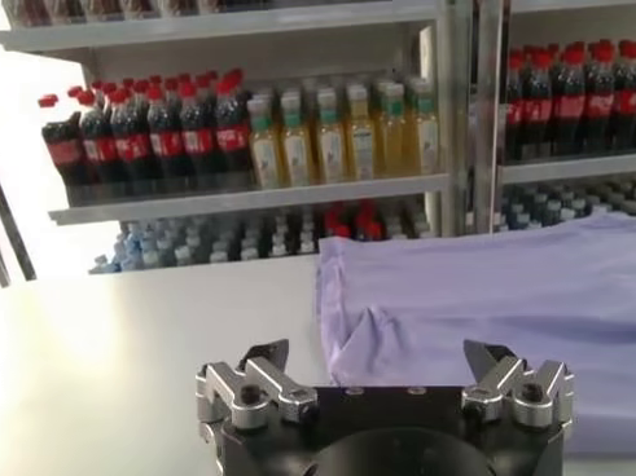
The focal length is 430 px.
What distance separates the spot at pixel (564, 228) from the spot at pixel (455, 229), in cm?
About 53.6 cm.

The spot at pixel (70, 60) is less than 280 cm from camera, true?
Yes.

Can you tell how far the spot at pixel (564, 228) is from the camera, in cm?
About 44.5 cm.

